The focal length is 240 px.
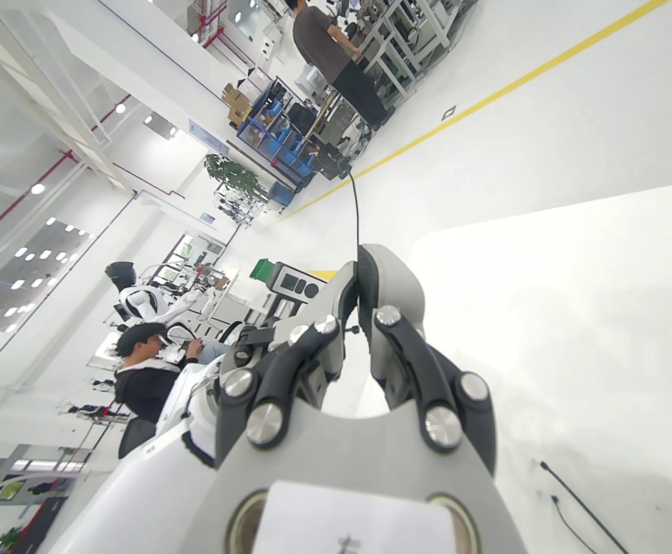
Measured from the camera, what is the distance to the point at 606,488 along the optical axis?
0.179m

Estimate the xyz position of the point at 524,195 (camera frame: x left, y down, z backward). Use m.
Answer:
(-0.897, -0.339, -1.243)

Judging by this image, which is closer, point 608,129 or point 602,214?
point 602,214

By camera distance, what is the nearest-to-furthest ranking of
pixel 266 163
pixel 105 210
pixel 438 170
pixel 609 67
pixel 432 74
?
pixel 609 67 < pixel 438 170 < pixel 432 74 < pixel 266 163 < pixel 105 210

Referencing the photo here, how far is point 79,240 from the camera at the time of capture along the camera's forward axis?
5.043 meters

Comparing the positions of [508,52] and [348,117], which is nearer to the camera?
[508,52]

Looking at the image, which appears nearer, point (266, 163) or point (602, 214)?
point (602, 214)

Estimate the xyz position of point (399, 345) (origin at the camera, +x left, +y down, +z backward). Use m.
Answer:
(-0.014, 0.028, -0.076)

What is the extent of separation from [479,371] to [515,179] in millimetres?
1416

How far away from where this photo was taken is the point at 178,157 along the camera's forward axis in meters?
5.811

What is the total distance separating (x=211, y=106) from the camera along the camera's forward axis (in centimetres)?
418.7

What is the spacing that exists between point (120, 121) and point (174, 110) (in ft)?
8.318

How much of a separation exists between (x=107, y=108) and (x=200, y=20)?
279.2 centimetres

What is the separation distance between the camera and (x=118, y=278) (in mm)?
2072

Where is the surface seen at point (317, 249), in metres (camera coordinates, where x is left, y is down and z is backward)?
(0.463, -0.117, -2.850)

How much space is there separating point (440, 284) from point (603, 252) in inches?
7.83

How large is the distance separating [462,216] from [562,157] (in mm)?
534

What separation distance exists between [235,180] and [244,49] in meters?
3.030

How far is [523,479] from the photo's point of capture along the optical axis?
0.707 feet

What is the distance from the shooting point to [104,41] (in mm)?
3508

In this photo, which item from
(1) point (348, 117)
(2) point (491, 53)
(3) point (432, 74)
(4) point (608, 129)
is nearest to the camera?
(4) point (608, 129)

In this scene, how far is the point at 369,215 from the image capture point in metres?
2.354

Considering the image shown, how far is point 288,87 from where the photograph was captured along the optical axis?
420.3cm
